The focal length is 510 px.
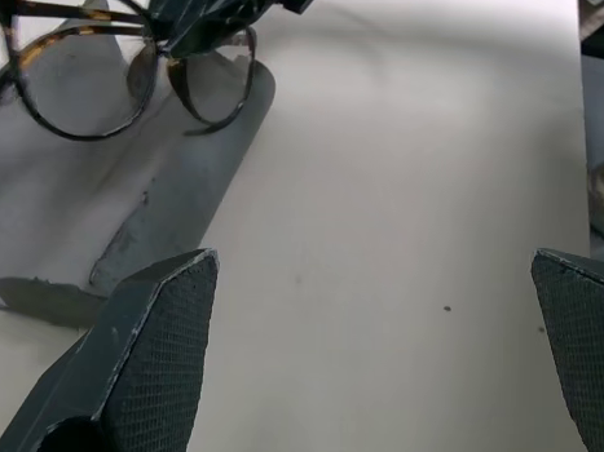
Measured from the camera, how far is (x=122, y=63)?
0.176 meters

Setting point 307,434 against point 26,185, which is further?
point 26,185

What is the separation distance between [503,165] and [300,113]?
0.112 metres

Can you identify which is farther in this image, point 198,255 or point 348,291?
point 348,291

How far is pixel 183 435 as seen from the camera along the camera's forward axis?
0.266 ft

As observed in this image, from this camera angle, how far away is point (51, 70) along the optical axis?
6.30 inches

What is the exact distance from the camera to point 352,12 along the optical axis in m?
0.354

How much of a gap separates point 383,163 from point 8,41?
0.168 metres

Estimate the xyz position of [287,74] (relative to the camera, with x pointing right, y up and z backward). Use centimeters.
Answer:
(-0.8, 9.1, -30.5)

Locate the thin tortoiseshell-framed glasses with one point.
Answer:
(106,72)

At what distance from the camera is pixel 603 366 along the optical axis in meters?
0.074

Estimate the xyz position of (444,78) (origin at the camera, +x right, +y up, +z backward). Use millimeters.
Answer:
(87, 91, -307)

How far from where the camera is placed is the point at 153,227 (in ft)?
0.641

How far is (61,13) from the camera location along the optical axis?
0.156m

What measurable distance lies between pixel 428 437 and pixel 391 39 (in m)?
0.255

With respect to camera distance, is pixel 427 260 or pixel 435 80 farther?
pixel 435 80

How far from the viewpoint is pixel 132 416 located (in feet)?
0.211

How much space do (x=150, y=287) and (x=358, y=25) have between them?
12.21 inches
